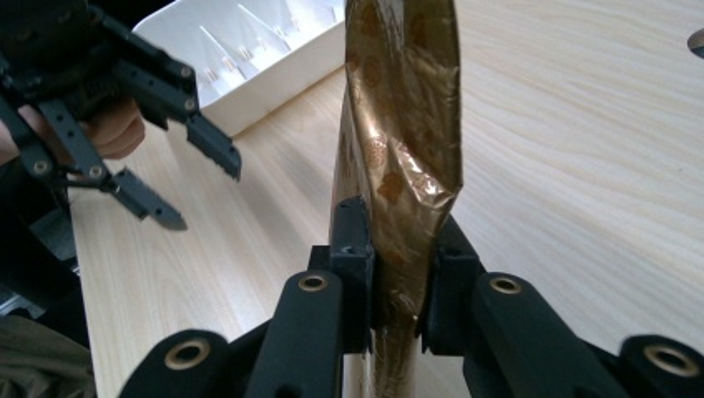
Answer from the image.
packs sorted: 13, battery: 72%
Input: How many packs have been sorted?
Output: 13 packs have been sorted.
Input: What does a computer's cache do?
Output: It keeps frequently used data close at hand so it can be accessed faster.
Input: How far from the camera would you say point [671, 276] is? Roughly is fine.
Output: Approx. 19 cm
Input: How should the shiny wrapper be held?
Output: Gently, without squeezing hard
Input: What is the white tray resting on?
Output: The light wood-grain table
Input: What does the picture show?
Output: A black gripper holds a shiny gold-brown wrapper over a light wood-grain table, with another black gripper and a white tray nearby.
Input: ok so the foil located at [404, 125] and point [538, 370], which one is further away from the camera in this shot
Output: The foil located at [404, 125]
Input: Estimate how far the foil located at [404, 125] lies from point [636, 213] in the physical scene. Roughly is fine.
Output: Approx. 22 cm
